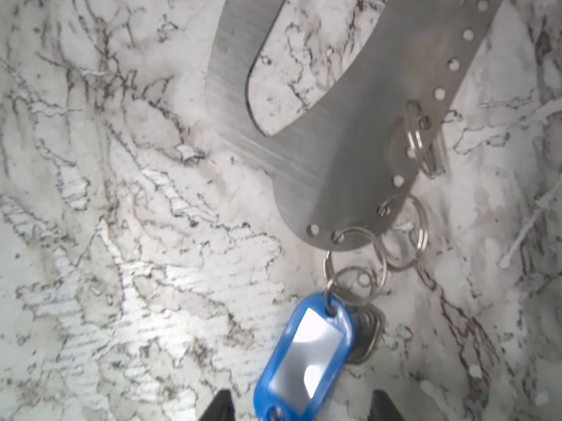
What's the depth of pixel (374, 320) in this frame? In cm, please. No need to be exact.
11cm
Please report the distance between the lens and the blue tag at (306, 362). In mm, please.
112mm
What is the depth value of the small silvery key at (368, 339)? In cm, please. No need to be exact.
11cm
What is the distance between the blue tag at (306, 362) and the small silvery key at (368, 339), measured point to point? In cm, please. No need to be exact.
2cm
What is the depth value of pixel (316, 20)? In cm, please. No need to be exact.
12cm
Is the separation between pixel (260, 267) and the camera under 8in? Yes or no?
yes
